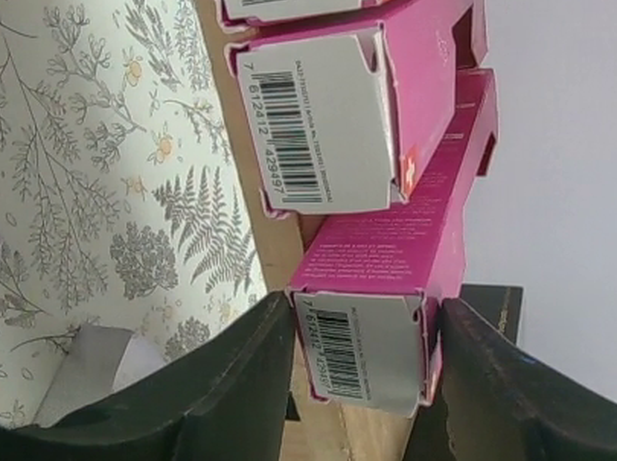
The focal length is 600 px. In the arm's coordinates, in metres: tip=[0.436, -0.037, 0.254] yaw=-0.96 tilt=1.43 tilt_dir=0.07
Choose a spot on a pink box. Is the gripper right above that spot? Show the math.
Pink box: at (380, 256)
Where the gripper would land: left of the picture
Gap right in the picture ~ -0.011 m (as if seen from straight overhead; perspective puts the point's pixel right of the landing spot)
Gap up in the picture ~ 0.012 m
Picture right, in the arm's axes = (cos(yaw), sin(yaw)) = (cos(-0.96), sin(-0.96)) = (0.574, -0.819)
Picture up, in the arm's axes = (-sin(yaw), cos(yaw)) = (0.819, 0.574)
Move = gap right * picture right + gap up * picture up = -0.011 * (0.574, -0.819) + 0.012 * (0.819, 0.574) = (0.004, 0.016) m
Goal = tip + move = (0.436, -0.037) + (0.004, 0.016) = (0.440, -0.021) m
Distance to move = sqrt(0.004**2 + 0.016**2) = 0.016 m
Lined up (within 0.02 m)? 0.016 < 0.02, so yes
